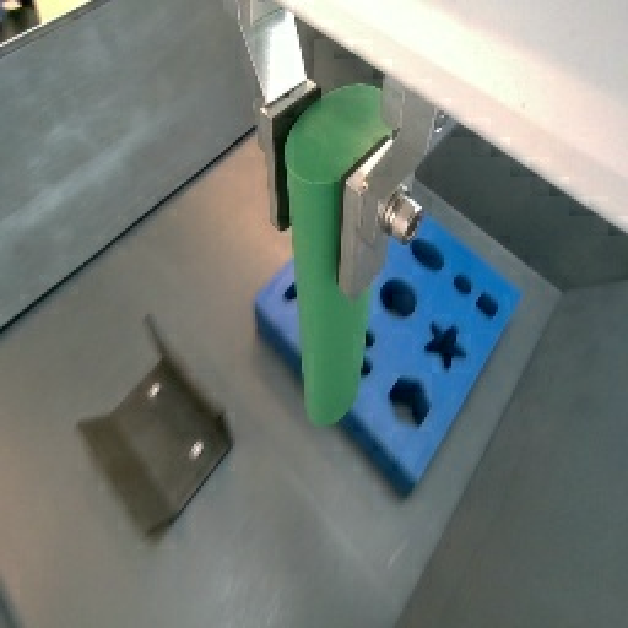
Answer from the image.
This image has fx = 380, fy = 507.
How far does the camera sit from the peg @ (327, 295)? Tell me briefly.
Answer:
I'd estimate 15.6 centimeters.
Give me the depth of the dark fixture @ (153, 435). Tell me briefly.
Answer:
Looks like 41.7 centimeters.
What's the camera depth reading for the blue board @ (455, 388)? Tell me briefly.
Answer:
The depth is 40.2 centimeters.
What distance separates the spot at pixel (62, 106) from the camera? Tell me briefly.
Answer:
49.7 centimeters.
